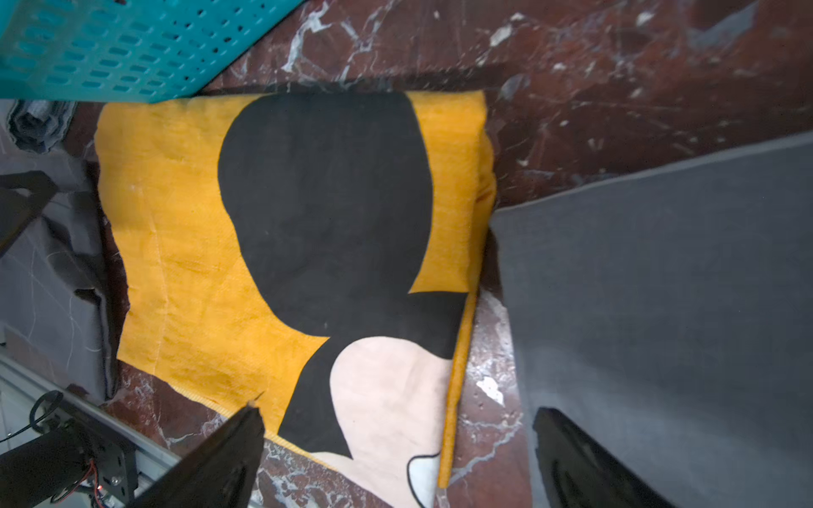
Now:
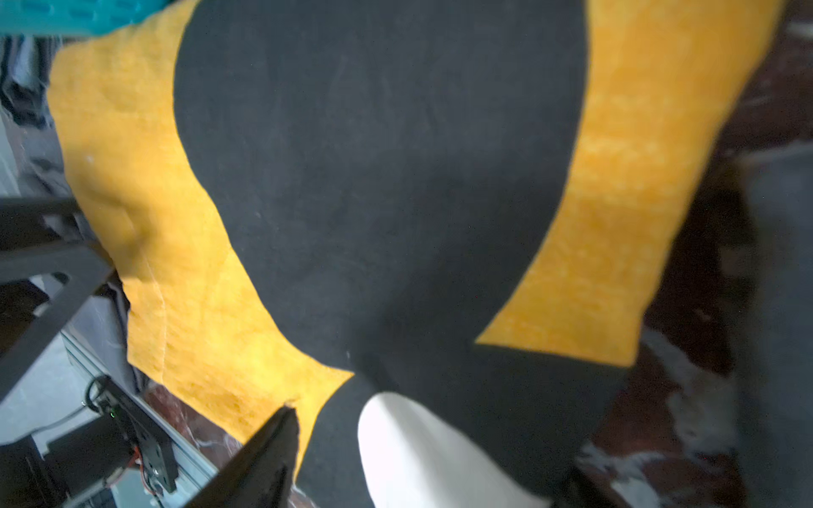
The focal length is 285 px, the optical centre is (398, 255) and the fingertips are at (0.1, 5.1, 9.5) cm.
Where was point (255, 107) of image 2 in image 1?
[277, 169]
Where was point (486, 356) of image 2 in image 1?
[414, 299]
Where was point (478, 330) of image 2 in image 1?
[408, 287]
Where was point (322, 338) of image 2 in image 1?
[307, 315]
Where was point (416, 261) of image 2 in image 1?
[374, 263]
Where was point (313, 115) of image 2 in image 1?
[318, 180]
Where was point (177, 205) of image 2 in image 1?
[201, 224]
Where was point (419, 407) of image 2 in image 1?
[381, 338]
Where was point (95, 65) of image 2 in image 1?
[147, 124]
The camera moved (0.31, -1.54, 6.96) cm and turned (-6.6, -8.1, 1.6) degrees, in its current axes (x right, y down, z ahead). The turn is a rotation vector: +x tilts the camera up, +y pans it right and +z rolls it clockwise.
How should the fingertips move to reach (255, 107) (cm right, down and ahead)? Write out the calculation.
Same point in image 1: (277, 169)
Lens distortion: small
Without the rotation = (277, 169) rotated by (6.6, 8.1, -1.6) degrees = (316, 140)
Disparity in x = 316 - 255 = 61 px
Pixels from centre = 316 - 398 = -82 px
Depth = (focal length × move right - pixels from centre × move ahead) / disparity = (285 × 0.31 - (-82) × 6.96) / 61 = (88.35 - (-570.72)) / 61 = 659.07 / 61 = 10.8 cm
Right of the camera ≈ -5.4 cm
Down from the camera ≈ -5.2 cm
Offset = (right, down, depth) - fingertips = (-5.4, -5.2, 10.8) - (0.1, 5.1, 9.5) = (-5.5, -10.3, 1.3) cm
Between the fingers? no
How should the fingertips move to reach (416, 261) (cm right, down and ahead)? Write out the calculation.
Same point in image 1: (374, 263)
Lens distortion: small
Without the rotation = (374, 263) rotated by (6.6, 8.1, -1.6) degrees = (414, 230)
Disparity in y = 230 - 261 = -31 px
Pixels from centre = 230 - 255 = -25 px
Depth = (focal length × move down - pixels from centre × move ahead) / disparity = (285 × (-1.54) - (-25) × 6.96) / (-31) = (-438.9 - (-174)) / (-31) = -264.9 / (-31) = 8.5 cm
Right of the camera = (x - centre x) × depth / focal length = (416 - 398) × 8.5 / 285 = 0.5 cm
Down from the camera = (y - centre y) × depth / focal length = (261 - 255) × 8.5 / 285 = 0.2 cm
Offset = (right, down, depth) - fingertips = (0.5, 0.2, 8.5) - (0.1, 5.1, 9.5) = (0.4, -4.9, -1.0) cm
Between the fingers? no
